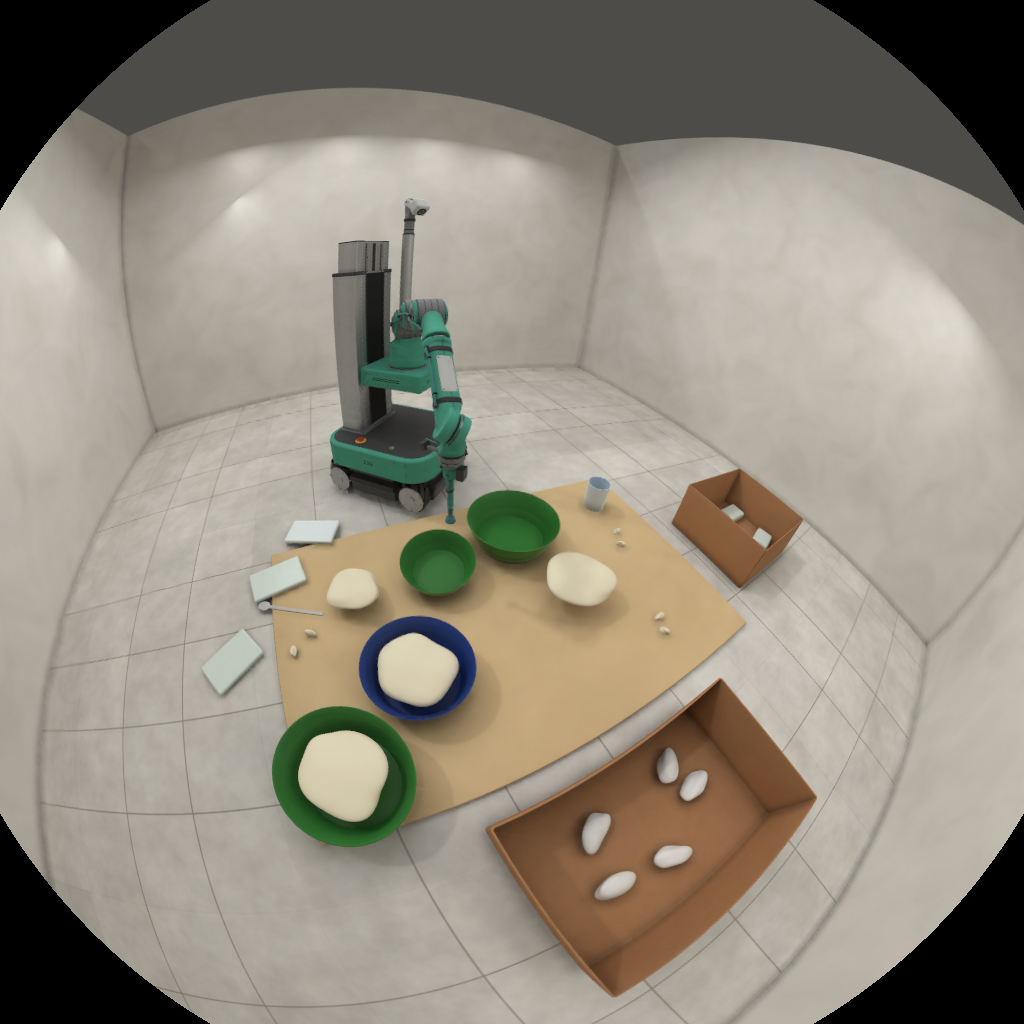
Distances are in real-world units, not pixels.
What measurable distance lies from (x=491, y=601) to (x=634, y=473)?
1.237m

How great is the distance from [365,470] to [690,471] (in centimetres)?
191.0

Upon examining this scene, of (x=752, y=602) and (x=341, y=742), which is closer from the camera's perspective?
(x=341, y=742)

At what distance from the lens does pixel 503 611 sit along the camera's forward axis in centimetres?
116.0

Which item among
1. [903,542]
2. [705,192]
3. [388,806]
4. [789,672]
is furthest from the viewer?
[705,192]

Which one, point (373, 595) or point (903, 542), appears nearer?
point (373, 595)

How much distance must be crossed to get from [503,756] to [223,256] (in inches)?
127.75

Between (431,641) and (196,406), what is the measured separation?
281.3 centimetres

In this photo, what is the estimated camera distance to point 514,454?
1.986 meters

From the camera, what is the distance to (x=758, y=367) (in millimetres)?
1931

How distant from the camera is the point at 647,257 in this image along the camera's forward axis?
94.69 inches

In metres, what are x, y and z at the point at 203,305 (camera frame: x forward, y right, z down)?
(1.602, -2.248, -1.505)

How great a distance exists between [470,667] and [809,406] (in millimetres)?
2428

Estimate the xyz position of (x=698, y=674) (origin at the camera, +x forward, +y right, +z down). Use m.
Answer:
(1.023, 0.637, 0.555)

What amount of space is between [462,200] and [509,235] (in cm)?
52.7

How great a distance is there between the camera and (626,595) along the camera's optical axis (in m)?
1.265

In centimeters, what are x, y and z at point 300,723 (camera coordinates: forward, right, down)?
(67.4, -52.6, 52.6)

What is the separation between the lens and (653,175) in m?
1.943

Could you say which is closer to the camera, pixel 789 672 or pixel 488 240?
pixel 789 672

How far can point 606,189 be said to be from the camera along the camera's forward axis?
2.380 m

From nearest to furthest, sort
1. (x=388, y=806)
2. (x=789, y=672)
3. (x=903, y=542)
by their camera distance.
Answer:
(x=388, y=806), (x=789, y=672), (x=903, y=542)

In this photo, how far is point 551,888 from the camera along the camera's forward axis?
0.505 metres

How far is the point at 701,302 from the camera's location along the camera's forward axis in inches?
84.59
